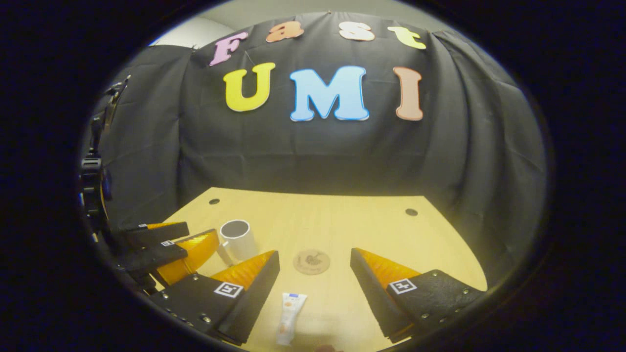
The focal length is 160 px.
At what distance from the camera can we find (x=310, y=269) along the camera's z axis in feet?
1.029

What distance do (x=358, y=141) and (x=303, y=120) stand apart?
273 millimetres

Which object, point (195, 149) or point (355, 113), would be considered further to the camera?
point (195, 149)

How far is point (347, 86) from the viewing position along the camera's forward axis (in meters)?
0.566

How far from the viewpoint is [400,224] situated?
1.508 ft

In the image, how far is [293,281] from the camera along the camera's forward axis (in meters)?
0.278

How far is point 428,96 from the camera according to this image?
494 mm

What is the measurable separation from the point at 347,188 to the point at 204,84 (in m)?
1.141

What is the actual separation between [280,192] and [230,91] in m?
0.726

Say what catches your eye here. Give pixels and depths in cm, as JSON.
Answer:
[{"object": "white cylindrical cup", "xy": [237, 239], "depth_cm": 29.2}, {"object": "black cloth wall", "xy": [313, 151], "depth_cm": 71.8}]

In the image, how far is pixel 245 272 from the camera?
0.092 metres

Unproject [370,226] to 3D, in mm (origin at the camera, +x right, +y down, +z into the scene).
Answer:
(187, 171, 467)

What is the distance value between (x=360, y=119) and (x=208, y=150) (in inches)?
34.28

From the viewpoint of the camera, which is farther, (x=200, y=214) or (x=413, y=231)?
(x=200, y=214)

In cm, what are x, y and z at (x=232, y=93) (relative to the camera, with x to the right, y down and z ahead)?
(-44.9, -54.5, 65.4)

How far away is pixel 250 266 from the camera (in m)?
0.103

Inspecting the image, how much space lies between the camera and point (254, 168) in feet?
2.634

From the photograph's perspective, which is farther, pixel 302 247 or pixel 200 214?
pixel 200 214
